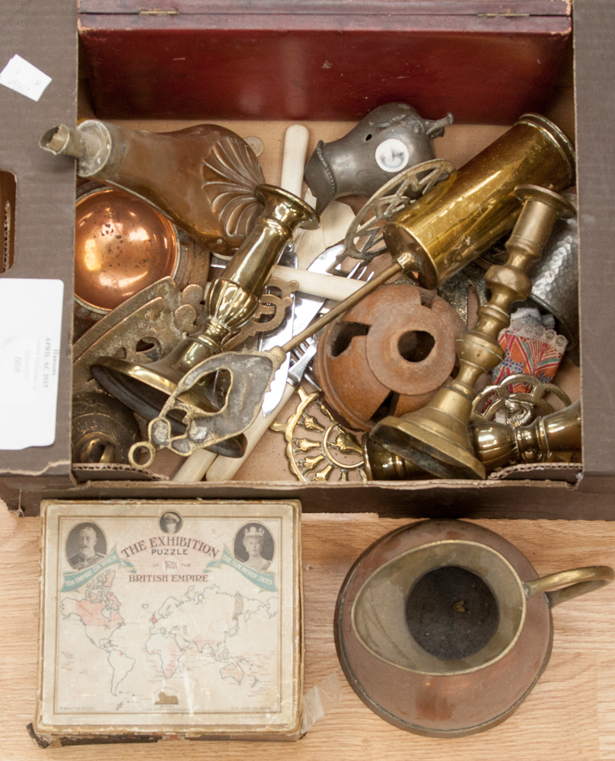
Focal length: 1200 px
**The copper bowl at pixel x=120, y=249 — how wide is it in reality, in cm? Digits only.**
9.8

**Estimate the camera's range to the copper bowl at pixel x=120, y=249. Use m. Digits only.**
0.912

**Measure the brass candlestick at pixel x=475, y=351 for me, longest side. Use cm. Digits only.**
21.0

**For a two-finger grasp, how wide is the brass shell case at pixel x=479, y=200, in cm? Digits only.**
5.5

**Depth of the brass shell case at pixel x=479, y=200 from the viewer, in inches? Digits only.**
33.9

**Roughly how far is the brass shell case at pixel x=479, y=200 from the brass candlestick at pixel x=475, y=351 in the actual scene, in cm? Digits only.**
11.5

